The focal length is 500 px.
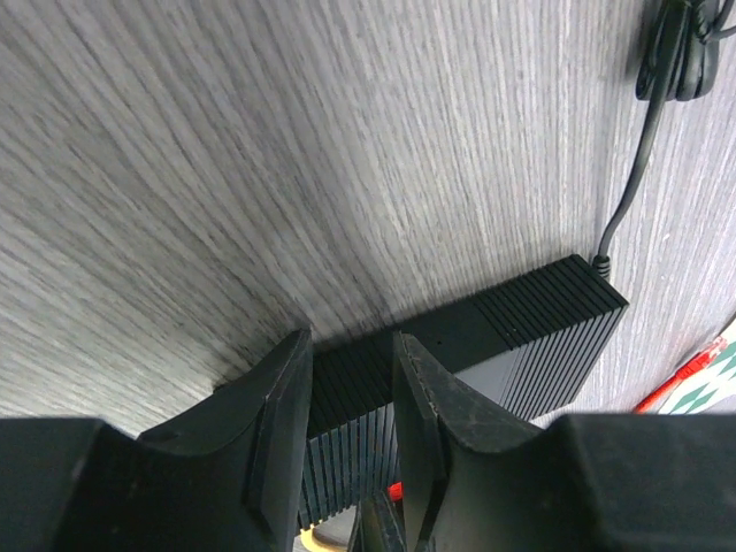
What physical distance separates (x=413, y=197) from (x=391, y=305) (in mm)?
41

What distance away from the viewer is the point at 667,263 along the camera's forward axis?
23.5cm

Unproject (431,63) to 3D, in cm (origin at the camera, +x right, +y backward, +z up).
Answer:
(1.4, -10.7, 4.6)

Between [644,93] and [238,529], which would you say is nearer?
[238,529]

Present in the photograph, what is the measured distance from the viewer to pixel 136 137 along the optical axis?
0.293ft

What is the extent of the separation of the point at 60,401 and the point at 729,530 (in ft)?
0.448

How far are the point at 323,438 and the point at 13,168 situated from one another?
99 millimetres

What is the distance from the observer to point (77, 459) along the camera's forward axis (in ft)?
0.105

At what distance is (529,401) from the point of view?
7.35 inches

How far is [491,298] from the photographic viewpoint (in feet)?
0.564

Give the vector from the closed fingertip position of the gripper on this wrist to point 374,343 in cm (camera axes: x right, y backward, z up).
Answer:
(0.8, -1.1, -0.3)

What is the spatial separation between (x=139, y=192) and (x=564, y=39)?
0.337 feet

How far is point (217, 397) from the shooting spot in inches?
3.55

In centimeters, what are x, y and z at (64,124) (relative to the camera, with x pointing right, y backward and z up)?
(-5.1, -8.3, 2.6)

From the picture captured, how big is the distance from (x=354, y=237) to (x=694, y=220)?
17.0cm

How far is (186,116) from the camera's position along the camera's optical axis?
0.298 feet

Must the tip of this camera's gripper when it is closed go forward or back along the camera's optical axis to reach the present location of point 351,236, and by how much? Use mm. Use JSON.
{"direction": "back", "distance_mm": 19}

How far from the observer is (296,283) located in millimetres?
133

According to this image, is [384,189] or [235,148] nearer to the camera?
[235,148]

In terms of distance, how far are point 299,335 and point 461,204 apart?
0.058 meters

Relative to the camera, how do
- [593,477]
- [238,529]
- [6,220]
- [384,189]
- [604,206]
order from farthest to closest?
[604,206], [384,189], [6,220], [238,529], [593,477]

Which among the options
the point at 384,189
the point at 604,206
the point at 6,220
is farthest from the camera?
the point at 604,206

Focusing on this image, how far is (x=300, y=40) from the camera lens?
9.1 cm

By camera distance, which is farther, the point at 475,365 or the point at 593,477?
the point at 475,365

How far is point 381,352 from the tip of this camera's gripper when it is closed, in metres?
0.015

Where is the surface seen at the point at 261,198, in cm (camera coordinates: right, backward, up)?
(-2.4, -11.0, 1.7)

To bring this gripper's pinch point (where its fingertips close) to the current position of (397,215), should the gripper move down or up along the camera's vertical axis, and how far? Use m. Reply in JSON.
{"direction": "up", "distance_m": 0.035}
